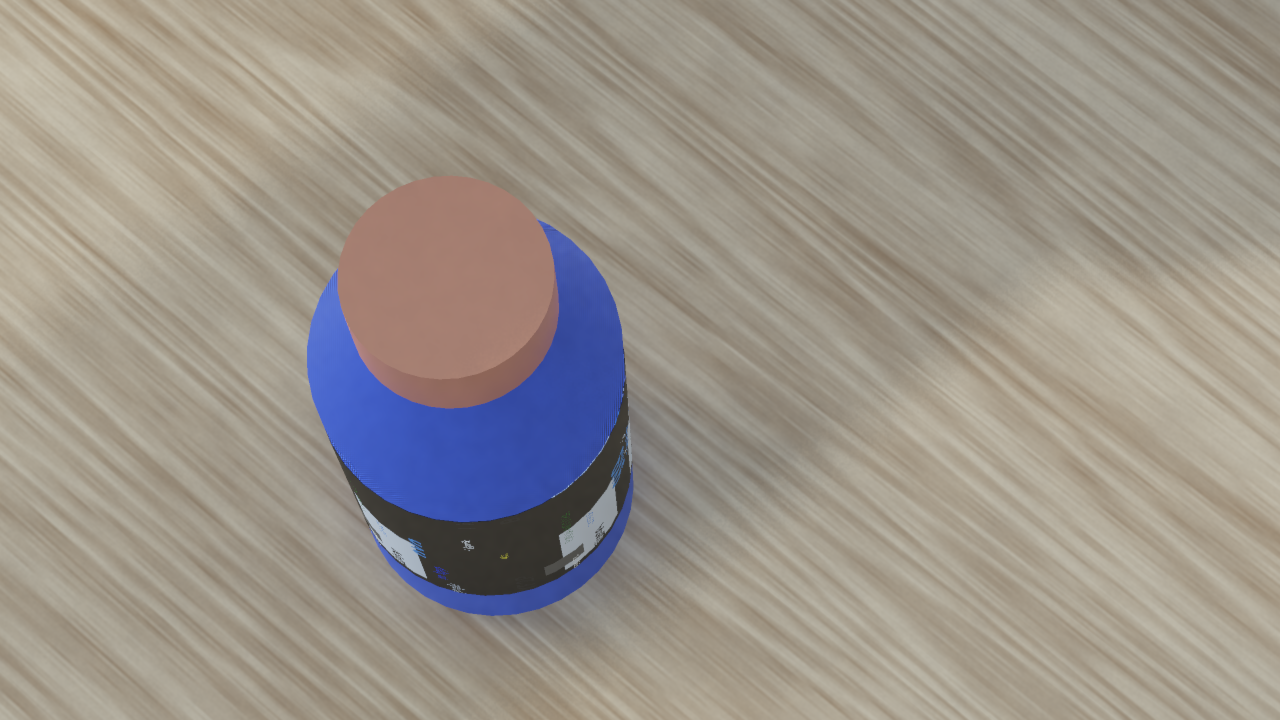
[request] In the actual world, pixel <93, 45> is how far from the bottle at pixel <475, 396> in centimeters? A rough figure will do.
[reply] 16
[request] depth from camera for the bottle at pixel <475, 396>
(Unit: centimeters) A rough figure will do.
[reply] 36
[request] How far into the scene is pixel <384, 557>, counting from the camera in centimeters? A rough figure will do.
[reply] 45
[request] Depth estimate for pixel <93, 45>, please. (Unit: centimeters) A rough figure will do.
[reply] 48
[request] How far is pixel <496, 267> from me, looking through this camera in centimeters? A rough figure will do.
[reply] 36
